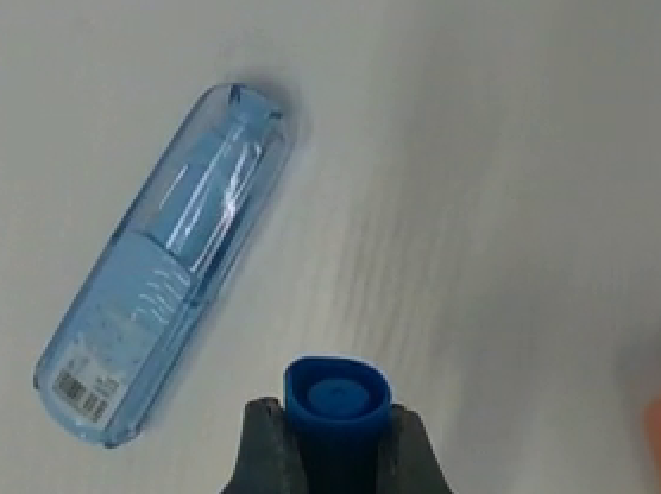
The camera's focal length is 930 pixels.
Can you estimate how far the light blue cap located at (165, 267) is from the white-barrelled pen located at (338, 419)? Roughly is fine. around 8 centimeters
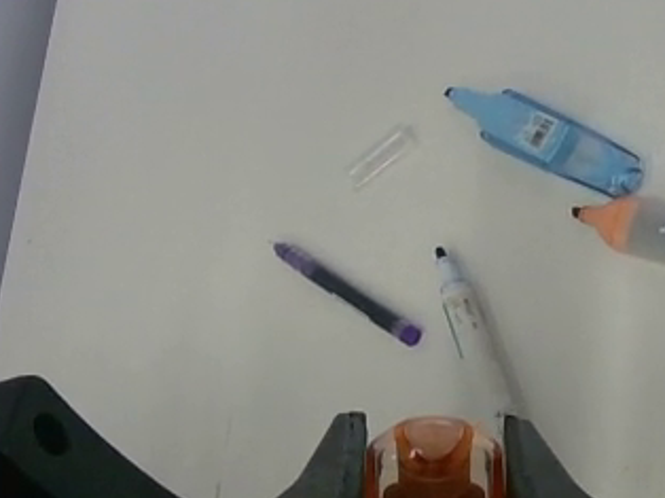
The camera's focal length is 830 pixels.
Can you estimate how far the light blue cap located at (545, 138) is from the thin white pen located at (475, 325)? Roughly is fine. around 9 centimeters
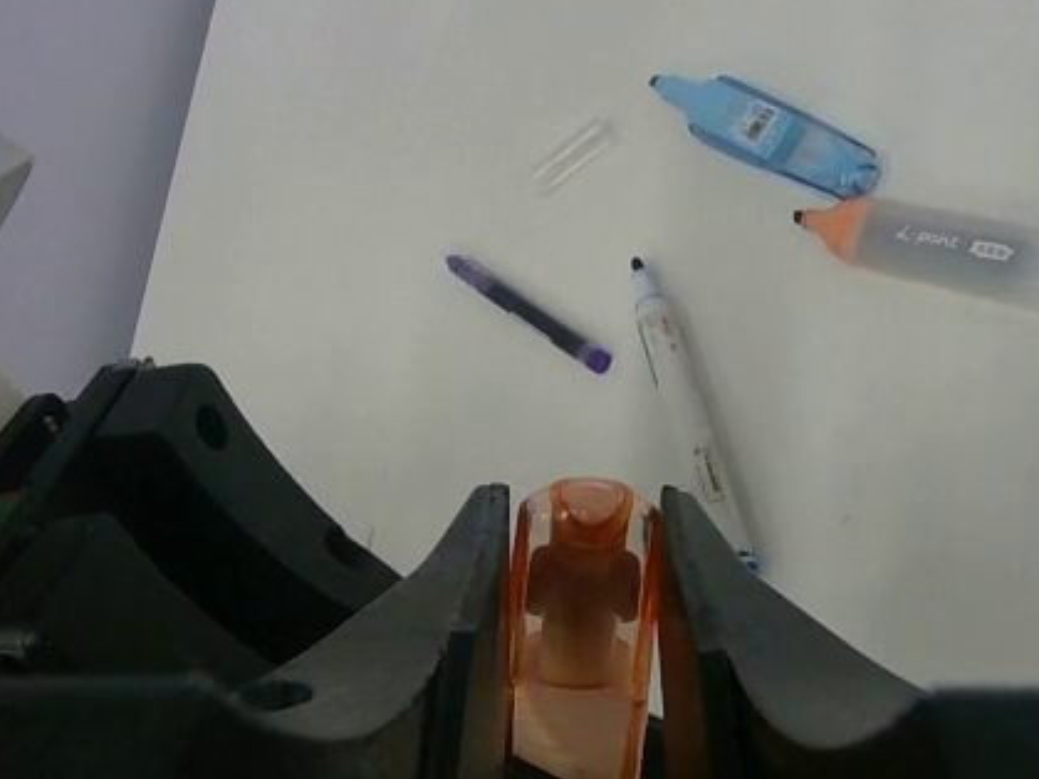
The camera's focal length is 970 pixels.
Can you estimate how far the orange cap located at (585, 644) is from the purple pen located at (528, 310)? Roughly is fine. around 28 centimeters
